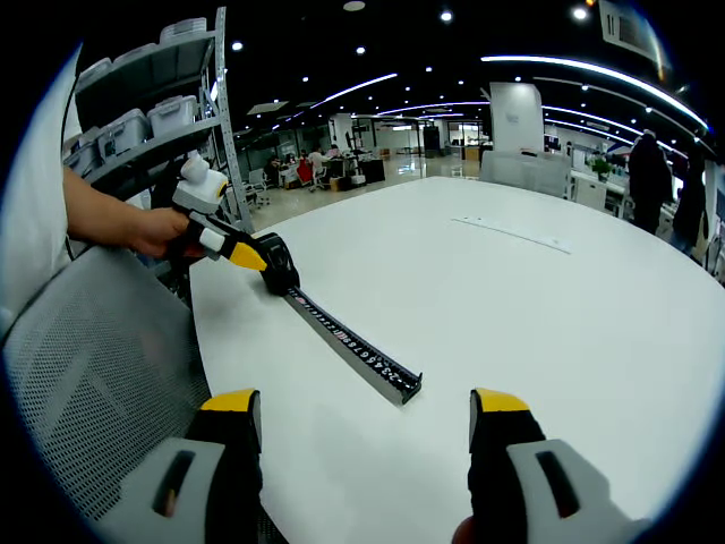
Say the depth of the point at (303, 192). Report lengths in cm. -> Relative to the camera, the point at (303, 192) sits at a depth of 502.0 cm.
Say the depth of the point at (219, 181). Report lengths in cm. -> Relative to the camera, the point at (219, 181) sits at a depth of 27.3 cm.
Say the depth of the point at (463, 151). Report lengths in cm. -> Relative to the camera, the point at (463, 151) sits at a depth of 528.1 cm.
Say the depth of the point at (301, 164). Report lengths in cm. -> Relative to the camera, the point at (301, 164) sits at a depth of 503.3 cm.
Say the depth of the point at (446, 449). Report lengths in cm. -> Relative to the camera, the point at (446, 449) sits at a depth of 14.4 cm.
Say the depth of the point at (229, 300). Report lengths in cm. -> Relative to the camera, the point at (229, 300) sits at a depth of 36.1 cm.
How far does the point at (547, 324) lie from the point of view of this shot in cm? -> The point at (547, 324) lies at roughly 22.8 cm from the camera.
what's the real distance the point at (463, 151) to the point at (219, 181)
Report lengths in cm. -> Going straight from the point at (463, 151) to the point at (219, 181) covers 656.9 cm.
